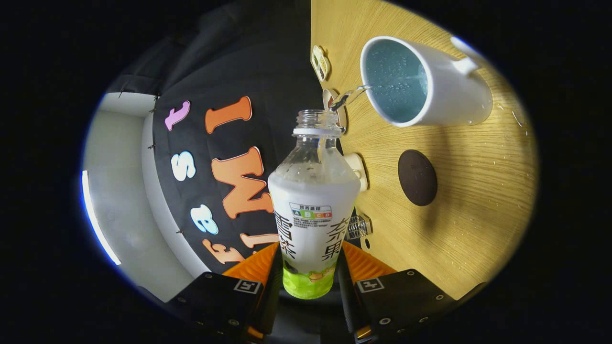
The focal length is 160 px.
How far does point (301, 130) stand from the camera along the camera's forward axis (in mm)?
86

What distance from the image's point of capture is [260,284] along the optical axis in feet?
0.221

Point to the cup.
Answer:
[430,86]

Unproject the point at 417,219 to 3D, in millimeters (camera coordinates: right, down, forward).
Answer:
(216, 96, 252)

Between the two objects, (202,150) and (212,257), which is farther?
(212,257)

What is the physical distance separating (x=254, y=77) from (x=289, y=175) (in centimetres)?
83.1

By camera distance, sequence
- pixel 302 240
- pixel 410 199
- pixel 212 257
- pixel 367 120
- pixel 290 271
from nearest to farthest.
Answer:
pixel 302 240 < pixel 290 271 < pixel 410 199 < pixel 367 120 < pixel 212 257

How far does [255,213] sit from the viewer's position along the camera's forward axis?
0.707 meters

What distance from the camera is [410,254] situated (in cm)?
29.0

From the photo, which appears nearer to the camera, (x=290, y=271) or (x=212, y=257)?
(x=290, y=271)

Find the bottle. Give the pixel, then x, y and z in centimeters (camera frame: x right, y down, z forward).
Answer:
(313,215), at (0.2, 2.3, 8.2)

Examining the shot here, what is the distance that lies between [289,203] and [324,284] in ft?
0.373

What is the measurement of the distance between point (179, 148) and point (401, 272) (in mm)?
1088

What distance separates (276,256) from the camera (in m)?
0.114

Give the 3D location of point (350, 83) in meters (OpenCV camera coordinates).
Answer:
(0.110, -0.296, 0.342)

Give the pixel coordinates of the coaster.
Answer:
(417, 177)

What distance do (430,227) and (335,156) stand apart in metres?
0.267

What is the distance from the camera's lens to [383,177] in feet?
1.172

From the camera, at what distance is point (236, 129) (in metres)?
0.646

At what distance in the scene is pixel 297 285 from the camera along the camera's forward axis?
0.116 m

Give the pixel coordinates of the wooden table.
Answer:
(477, 210)
